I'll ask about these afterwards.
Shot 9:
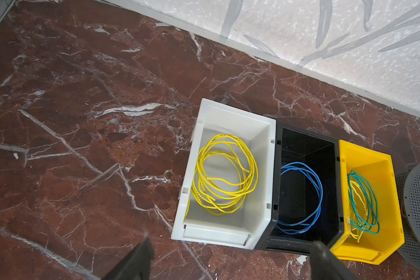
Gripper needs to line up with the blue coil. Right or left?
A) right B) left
A)
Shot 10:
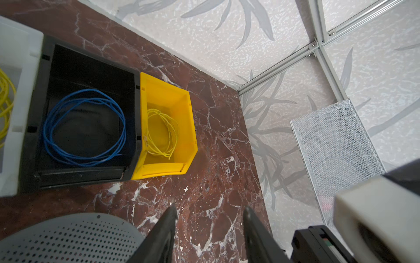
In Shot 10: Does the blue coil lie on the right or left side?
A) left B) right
A)
